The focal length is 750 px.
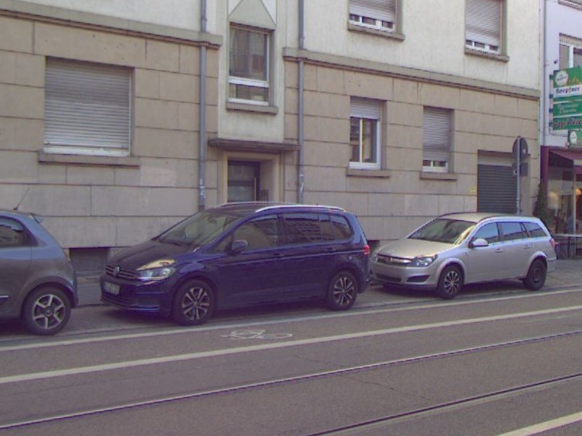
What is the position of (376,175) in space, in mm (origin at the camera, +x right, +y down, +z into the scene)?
(2062, -989, 18056)

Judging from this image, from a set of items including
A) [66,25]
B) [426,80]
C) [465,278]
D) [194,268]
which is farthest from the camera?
[426,80]

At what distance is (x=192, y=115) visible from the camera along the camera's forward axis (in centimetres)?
1487

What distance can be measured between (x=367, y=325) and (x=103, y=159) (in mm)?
6469

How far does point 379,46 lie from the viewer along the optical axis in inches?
710

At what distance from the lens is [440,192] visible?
19509mm

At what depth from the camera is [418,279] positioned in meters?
13.6

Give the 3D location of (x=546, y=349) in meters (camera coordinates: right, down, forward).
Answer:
(2.70, 1.33, 7.93)

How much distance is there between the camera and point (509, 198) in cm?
2178

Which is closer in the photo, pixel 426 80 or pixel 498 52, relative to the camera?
pixel 426 80

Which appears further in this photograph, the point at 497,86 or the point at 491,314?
the point at 497,86

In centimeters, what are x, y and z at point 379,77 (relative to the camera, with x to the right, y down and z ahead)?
(213, -328, 1804)

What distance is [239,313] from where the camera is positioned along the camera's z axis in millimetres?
11250

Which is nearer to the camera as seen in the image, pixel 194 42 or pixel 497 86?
pixel 194 42

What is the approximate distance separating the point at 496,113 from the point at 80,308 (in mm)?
13751

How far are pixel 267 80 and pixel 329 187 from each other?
2.80 metres

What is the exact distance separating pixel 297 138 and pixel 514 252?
5151 mm

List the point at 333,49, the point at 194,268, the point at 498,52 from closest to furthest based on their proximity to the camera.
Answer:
the point at 194,268, the point at 333,49, the point at 498,52

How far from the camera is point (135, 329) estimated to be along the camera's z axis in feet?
31.4

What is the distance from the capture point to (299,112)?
54.5 feet

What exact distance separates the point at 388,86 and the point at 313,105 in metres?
2.40

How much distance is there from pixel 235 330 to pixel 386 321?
2.05 meters

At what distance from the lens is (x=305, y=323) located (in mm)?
9999
